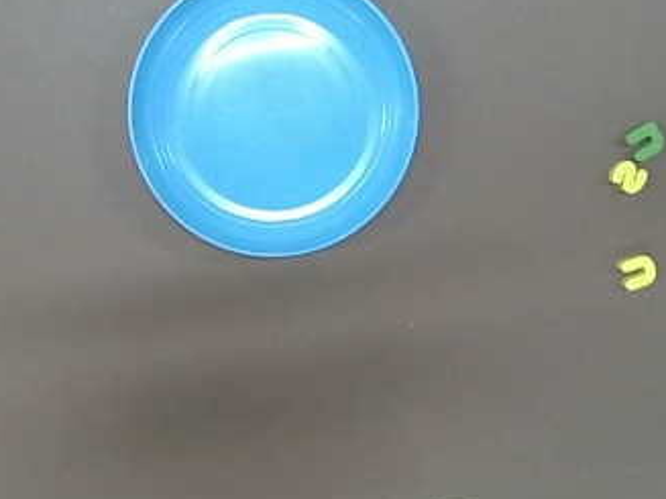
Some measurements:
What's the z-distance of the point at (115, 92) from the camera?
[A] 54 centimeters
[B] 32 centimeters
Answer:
[A] 54 centimeters
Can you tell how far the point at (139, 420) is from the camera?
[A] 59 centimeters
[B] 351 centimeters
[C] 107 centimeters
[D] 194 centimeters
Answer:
[A] 59 centimeters
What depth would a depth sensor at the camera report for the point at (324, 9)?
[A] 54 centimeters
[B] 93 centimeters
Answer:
[A] 54 centimeters
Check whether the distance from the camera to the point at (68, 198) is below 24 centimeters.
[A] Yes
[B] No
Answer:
[B] No
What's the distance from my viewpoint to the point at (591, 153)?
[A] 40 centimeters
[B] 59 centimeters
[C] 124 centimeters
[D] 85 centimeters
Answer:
[B] 59 centimeters
